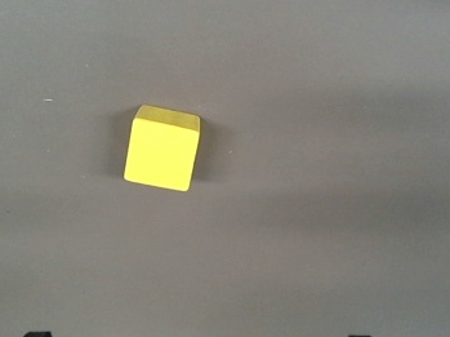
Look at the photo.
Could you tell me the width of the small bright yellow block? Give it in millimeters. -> approx. 50mm
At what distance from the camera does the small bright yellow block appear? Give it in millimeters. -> approx. 366mm
